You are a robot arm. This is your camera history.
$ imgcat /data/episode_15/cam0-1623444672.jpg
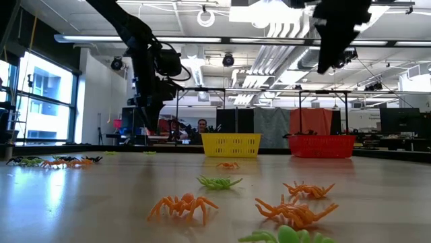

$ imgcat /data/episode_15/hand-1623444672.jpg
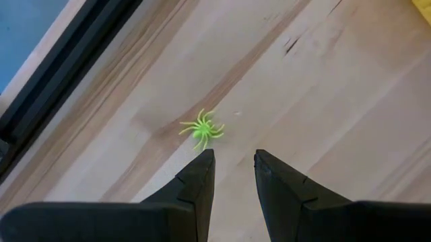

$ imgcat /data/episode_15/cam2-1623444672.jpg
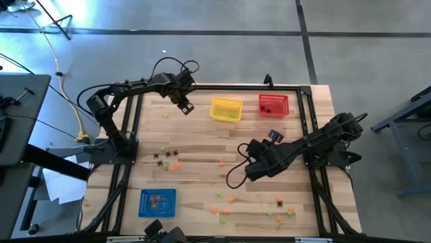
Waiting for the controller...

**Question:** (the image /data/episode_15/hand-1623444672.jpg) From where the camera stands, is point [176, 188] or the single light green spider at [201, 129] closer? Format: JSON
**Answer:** {"answer": "point [176, 188]"}

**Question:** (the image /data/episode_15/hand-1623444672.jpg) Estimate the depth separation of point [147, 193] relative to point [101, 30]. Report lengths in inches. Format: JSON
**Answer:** {"answer_in": 1.2}

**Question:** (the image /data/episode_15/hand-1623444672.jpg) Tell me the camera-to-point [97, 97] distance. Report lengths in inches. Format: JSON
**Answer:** {"answer_in": 6.8}

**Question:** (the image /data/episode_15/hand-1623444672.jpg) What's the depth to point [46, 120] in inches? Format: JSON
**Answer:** {"answer_in": 6.9}

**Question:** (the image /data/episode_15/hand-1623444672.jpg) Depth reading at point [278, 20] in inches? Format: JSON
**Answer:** {"answer_in": 6.2}

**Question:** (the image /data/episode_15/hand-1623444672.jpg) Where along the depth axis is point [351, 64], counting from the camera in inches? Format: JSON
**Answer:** {"answer_in": 6.2}

